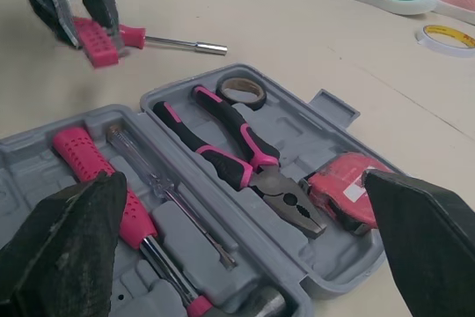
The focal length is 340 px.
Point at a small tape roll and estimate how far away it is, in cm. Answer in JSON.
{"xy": [234, 84], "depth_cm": 31.8}
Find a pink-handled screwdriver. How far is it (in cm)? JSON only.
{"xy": [134, 38], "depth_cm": 35.8}
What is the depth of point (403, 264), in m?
0.08
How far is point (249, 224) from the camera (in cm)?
20.1
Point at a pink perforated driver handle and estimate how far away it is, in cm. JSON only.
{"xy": [74, 143], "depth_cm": 22.6}
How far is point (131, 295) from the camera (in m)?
0.17
